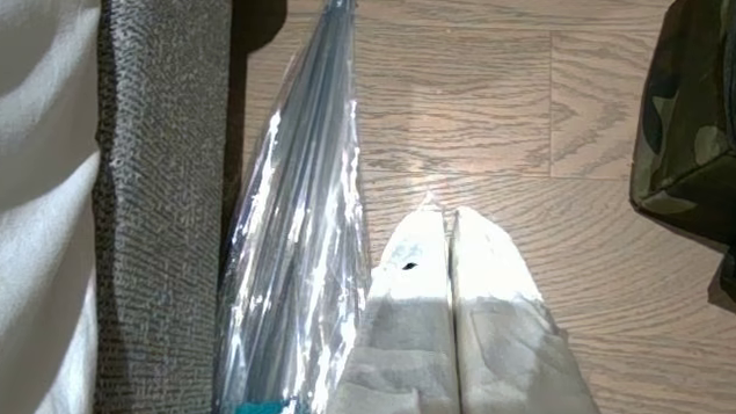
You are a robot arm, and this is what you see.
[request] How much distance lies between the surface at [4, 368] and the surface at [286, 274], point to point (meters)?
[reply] roughly 0.346 meters
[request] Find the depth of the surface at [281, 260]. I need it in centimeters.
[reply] roughly 57.8 centimeters
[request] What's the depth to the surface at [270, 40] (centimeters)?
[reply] roughly 67.6 centimeters
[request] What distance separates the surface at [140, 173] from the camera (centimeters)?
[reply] roughly 35.4 centimeters
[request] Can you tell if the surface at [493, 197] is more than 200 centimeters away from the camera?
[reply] no
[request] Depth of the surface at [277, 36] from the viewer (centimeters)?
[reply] roughly 67.7 centimeters
